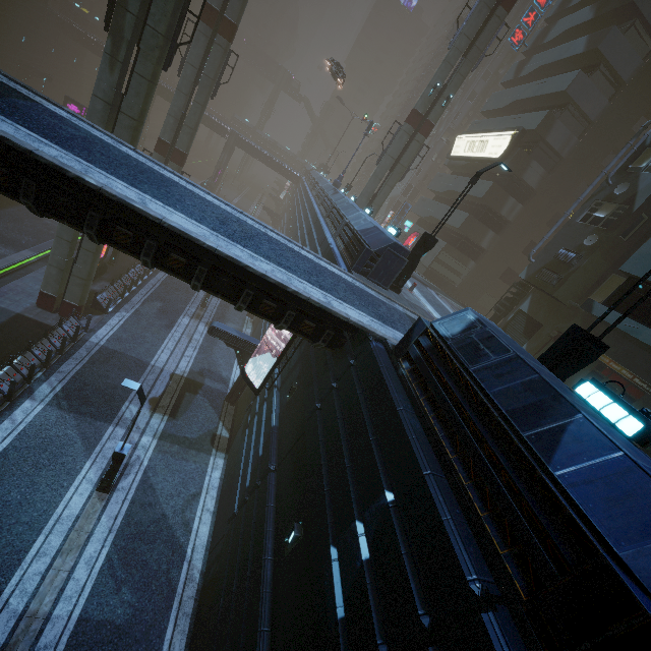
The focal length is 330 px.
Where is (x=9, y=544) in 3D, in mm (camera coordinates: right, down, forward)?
(-10325, 7166, 10641)

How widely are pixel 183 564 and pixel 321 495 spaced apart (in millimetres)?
9263

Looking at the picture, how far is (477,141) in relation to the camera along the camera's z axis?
31.5m

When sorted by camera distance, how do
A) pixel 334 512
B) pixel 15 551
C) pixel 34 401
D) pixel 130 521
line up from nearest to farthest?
pixel 334 512 < pixel 15 551 < pixel 130 521 < pixel 34 401

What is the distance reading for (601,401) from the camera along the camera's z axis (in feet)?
17.8

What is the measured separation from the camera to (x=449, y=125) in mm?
49000

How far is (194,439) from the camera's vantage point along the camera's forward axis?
57.6 feet

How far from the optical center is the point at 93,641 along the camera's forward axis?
9977mm

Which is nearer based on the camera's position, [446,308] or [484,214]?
[446,308]

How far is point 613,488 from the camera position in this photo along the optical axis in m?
3.85

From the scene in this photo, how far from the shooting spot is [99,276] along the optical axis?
77.7 feet

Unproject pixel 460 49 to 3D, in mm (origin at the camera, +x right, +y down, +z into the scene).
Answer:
(9776, -20031, 23609)

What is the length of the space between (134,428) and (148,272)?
1580 cm

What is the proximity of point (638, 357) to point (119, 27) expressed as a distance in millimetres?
26144

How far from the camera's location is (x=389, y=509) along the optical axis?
5.67 meters

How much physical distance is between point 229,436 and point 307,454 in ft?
37.2

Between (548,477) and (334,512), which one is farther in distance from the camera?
(334,512)

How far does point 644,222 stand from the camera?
16.0m

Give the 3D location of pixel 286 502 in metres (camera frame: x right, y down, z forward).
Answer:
(-1.15, 5.20, 9.53)

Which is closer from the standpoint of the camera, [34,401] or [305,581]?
[305,581]

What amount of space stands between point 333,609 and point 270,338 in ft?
52.4

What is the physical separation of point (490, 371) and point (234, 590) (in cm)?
966

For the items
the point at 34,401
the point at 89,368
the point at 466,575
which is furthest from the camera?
the point at 89,368
